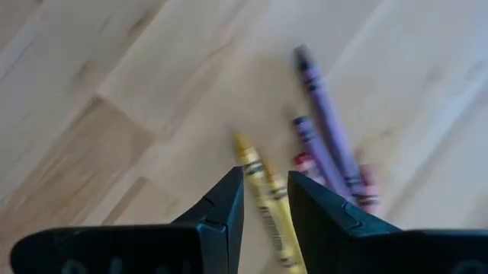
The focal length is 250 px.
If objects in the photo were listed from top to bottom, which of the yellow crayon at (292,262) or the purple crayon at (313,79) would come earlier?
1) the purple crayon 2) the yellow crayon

1)

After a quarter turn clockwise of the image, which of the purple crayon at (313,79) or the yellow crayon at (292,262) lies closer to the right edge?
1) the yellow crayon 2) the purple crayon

2)

